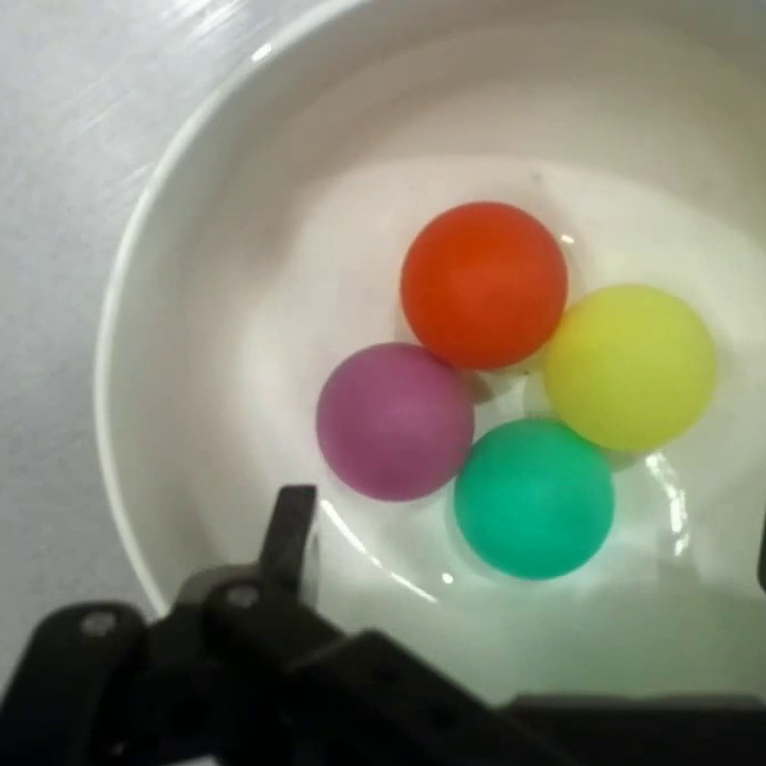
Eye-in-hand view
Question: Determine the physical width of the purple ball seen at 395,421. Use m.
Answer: Approx. 0.038 m

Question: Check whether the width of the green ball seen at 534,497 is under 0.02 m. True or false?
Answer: False

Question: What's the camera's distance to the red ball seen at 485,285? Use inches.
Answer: Approx. 7.2 in

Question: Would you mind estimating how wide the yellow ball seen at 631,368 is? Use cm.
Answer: Approx. 3.8 cm

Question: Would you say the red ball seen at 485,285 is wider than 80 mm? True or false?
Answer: False

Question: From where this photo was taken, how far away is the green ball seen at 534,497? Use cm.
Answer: Approx. 18.8 cm

